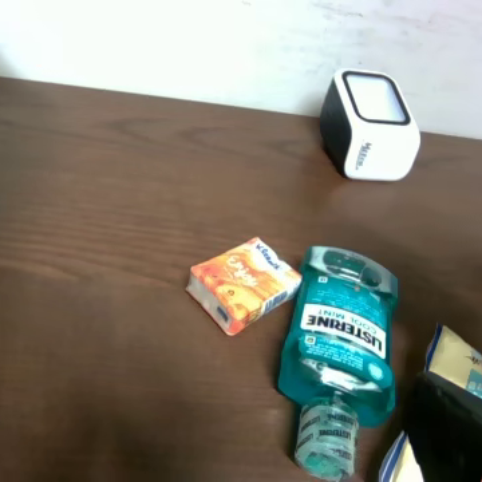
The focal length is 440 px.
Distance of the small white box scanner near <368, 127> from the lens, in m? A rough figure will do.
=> 0.47 metres
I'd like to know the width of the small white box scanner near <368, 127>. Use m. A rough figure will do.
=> 0.11 metres
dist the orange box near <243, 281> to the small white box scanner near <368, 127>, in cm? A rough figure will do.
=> 27 centimetres
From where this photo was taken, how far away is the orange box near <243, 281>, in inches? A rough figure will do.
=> 12 inches
